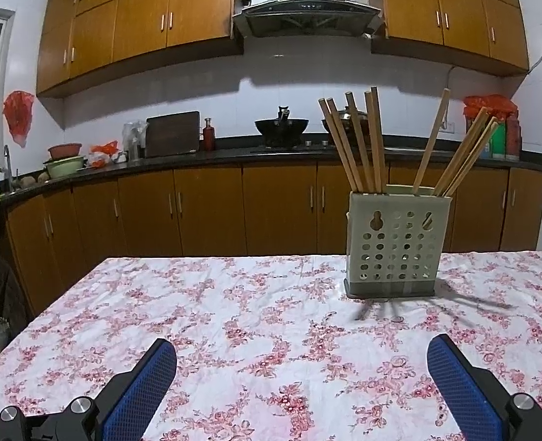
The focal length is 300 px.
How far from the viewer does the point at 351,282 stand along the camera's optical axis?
389 mm

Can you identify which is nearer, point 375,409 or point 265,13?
point 375,409

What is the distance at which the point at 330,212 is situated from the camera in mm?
1568

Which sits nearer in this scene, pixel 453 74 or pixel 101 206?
pixel 101 206

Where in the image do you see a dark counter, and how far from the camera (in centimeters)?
(186, 157), 170.9 centimeters

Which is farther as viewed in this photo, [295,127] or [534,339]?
[295,127]

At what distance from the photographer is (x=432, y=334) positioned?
0.29m

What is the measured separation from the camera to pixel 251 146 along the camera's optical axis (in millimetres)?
2070

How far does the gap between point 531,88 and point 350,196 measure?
2.21 metres

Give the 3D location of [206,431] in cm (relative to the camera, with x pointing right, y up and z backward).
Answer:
(-5.6, -16.4, -19.3)

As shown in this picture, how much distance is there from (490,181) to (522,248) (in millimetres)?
567

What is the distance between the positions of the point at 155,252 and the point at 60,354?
1.50 meters

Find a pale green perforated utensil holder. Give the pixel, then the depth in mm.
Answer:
(397, 243), 362 mm

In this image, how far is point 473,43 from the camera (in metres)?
1.40

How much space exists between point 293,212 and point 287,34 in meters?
1.29

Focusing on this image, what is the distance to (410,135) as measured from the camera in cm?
195.3

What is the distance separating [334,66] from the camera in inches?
74.38

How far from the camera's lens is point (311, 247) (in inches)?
64.07

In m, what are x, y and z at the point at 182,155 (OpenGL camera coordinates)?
(-0.545, 0.402, -1.786)
